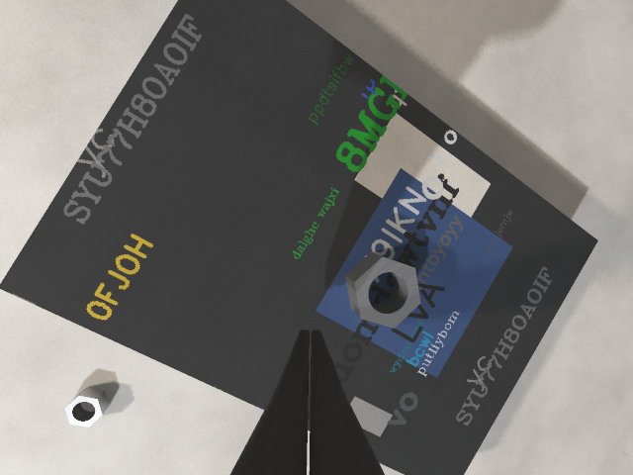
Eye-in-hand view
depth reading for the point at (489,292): 5.9 inches.
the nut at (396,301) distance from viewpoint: 5.3 inches.
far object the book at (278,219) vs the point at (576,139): The point at (576,139).
